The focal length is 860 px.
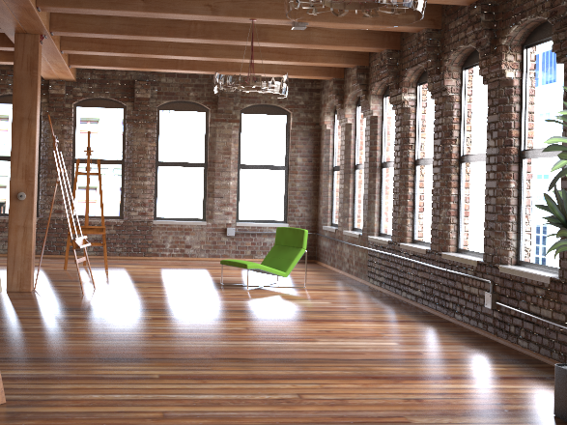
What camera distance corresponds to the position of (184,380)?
19.2 ft

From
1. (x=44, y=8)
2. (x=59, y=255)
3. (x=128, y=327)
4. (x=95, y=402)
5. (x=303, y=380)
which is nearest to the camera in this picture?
(x=95, y=402)

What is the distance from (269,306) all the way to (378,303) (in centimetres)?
139

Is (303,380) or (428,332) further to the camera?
(428,332)

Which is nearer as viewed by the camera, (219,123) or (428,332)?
(428,332)

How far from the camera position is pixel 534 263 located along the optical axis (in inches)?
299

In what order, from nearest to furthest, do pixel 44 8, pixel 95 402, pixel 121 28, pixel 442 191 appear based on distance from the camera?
pixel 95 402 < pixel 44 8 < pixel 442 191 < pixel 121 28

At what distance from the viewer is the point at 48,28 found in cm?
997

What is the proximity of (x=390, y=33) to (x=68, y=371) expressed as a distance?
21.4ft

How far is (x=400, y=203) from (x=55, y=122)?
6872 mm

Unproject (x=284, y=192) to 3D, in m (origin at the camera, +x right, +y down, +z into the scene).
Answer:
(0.01, -0.37, 15.68)

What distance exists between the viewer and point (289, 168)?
1562cm

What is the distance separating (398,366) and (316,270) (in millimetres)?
7425

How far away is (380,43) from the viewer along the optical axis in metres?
10.8

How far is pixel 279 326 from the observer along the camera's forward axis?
27.0 ft

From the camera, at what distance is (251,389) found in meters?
5.66

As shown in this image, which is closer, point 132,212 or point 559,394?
point 559,394

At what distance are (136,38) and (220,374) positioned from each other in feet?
18.4

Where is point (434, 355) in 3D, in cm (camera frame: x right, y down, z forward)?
(122, 116, 707)

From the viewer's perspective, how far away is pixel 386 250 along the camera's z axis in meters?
11.3

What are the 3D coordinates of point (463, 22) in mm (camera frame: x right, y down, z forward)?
(1837, -1944, 8765)

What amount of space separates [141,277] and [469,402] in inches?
287

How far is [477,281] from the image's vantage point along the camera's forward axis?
8385 millimetres
